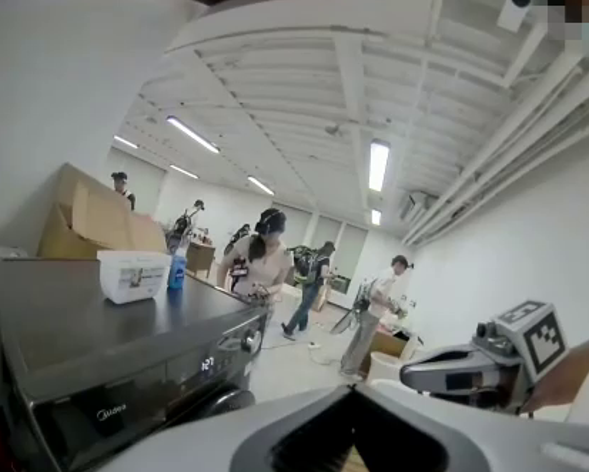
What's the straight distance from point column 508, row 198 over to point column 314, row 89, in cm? 223.6 cm or so.
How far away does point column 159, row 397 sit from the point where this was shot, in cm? 26.7 cm, roughly.
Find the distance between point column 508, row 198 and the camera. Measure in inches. Approximately 58.5 in.
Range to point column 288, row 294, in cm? Depth: 375.0 cm.
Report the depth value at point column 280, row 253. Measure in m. It's about 1.660 m away.
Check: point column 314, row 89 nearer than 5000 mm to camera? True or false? true
